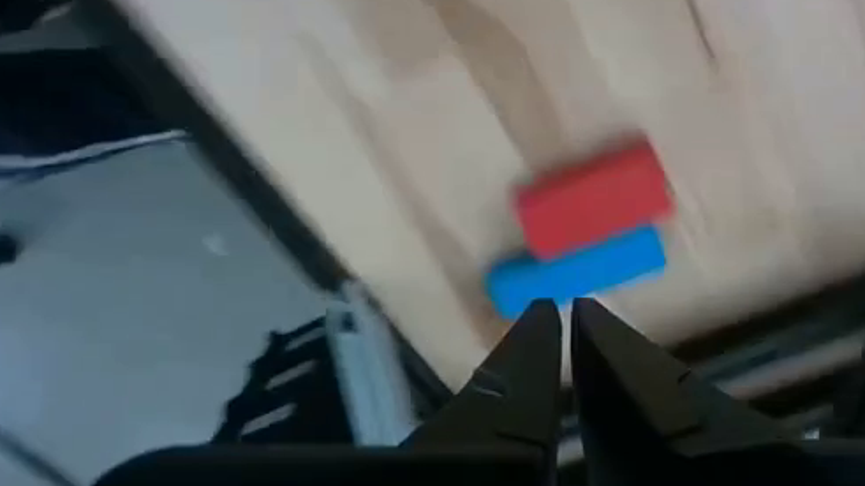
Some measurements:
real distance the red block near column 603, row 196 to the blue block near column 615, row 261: 3 centimetres
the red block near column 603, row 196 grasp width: 3 centimetres
